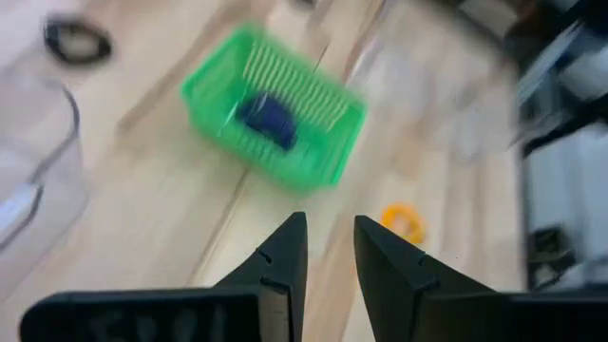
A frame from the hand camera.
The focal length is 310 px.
Using clock directions with 12 straight ahead, is the black spring keychain seen at (64, 29) nearer 9 o'clock or 3 o'clock for someone in front of the camera facing it?
3 o'clock
Gripper's trailing side when heading for the orange spring keychain seen at (397, 210), camera view: left or right?
Left
A pointer held at the orange spring keychain seen at (397, 210) should indicate the black spring keychain seen at (64, 29). Which way in the image does it aim horizontally, left or right?
Left
